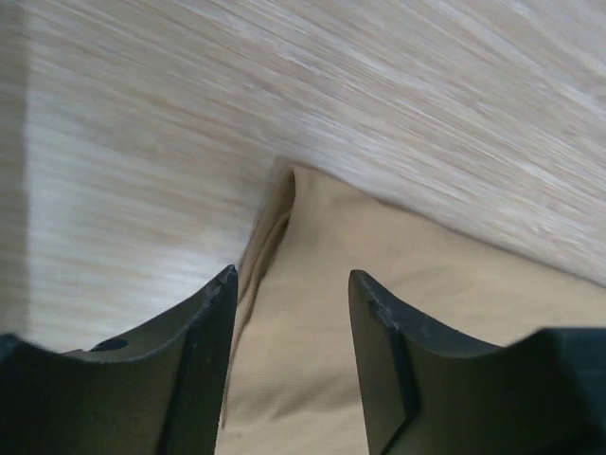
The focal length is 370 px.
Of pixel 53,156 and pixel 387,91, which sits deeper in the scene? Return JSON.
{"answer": "pixel 387,91"}
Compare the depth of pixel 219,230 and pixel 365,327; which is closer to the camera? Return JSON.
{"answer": "pixel 365,327"}
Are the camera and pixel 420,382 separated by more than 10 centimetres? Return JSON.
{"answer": false}
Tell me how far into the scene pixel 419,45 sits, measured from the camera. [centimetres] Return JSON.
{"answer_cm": 16.6}
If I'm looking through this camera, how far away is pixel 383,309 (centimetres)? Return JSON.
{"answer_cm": 9.9}
